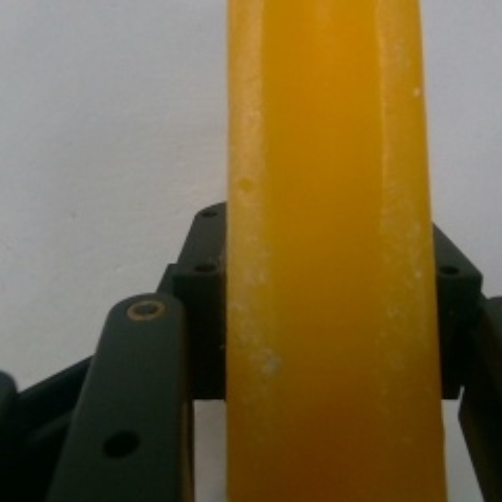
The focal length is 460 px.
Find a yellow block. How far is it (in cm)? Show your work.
Location: (335, 434)
Opposite edges: (229, 250), (431, 250)
Size in the image = 431 - 229 = 202 px
Physical size ≈ 3.3 cm
Depth = focal length * physical size / size in the image = 460 * 3.3 / 202 = 7.5 cm
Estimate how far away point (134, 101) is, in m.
0.133
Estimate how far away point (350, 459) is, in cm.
6.8
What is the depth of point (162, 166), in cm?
13.1
